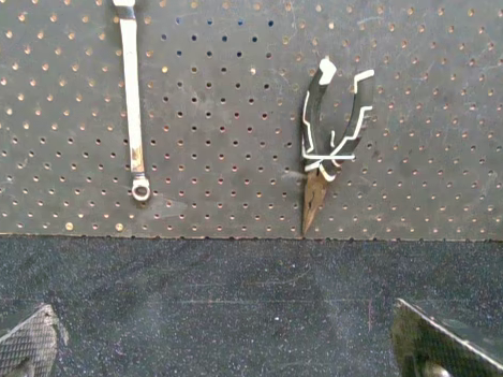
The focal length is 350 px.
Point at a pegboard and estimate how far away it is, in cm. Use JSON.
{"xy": [3, 149], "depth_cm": 33.4}
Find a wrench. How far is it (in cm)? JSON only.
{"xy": [134, 116], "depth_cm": 31.7}
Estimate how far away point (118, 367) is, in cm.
24.5
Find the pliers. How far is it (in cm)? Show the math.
Position in the image: (327, 148)
Edge pixels: (302, 139), (353, 158)
Size in pixels = √((353 − 302)² + (158 − 139)²) = 54 px
Physical size ≈ 5.2 cm
Depth = focal length × physical size / size in pixels = 350 × 5.2 / 54 = 33.7 cm
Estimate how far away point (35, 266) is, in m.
0.332
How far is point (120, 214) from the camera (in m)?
0.363
